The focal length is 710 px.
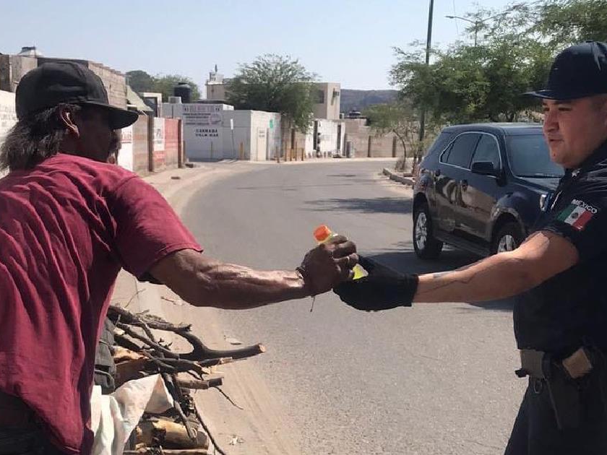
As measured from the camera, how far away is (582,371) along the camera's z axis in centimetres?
226

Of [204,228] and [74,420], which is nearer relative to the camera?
[74,420]

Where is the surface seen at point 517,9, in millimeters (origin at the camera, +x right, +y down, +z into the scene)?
(5076, -5181, 17220)

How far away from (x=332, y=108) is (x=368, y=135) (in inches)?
446

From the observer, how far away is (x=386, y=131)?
137ft

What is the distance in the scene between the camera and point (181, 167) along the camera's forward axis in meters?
34.6

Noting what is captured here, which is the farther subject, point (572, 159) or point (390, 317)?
point (390, 317)

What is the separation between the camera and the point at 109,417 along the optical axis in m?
2.21

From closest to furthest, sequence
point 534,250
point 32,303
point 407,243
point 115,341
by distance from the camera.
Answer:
point 32,303 → point 534,250 → point 115,341 → point 407,243

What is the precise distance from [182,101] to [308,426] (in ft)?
173

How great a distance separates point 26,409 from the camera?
1.72 meters

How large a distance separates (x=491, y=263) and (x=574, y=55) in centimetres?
74

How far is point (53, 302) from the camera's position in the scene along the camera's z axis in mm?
1719

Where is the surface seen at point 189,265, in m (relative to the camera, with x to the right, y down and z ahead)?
(-0.29, 0.10, 1.80)

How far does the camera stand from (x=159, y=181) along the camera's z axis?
25131mm

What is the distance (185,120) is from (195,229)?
3514 centimetres

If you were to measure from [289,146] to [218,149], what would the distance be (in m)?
9.89

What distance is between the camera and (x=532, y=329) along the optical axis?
240cm

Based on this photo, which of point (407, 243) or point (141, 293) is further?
point (407, 243)

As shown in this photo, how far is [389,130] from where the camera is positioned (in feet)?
132

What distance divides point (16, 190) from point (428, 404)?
3460 mm

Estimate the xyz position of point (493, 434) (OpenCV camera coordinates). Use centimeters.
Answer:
(110, 120, 420)

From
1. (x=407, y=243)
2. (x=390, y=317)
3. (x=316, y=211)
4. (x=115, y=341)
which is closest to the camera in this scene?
(x=115, y=341)
